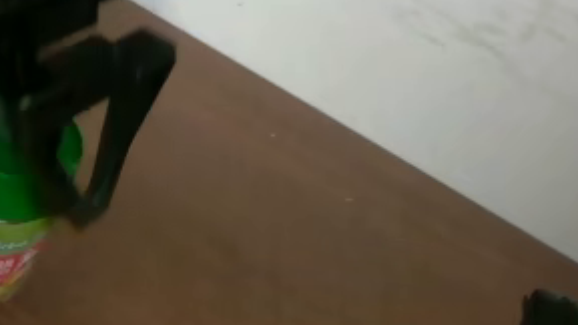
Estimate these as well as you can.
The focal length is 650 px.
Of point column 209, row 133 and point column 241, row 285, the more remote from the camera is point column 209, row 133.
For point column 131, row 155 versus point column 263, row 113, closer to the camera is point column 131, row 155.
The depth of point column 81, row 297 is 31.5 centimetres.
